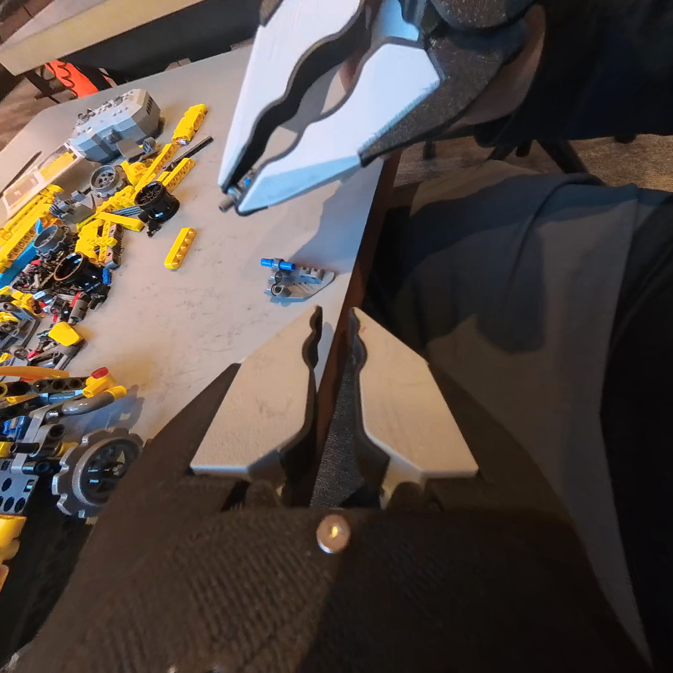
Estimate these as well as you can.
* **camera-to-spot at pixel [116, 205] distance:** 11.4 inches
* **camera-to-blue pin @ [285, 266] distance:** 6.8 inches
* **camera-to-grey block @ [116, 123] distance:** 12.7 inches
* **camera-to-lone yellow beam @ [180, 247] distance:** 8.9 inches
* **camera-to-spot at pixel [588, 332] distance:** 7.3 inches
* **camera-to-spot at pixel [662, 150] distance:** 34.3 inches
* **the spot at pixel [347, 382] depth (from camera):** 6.8 inches
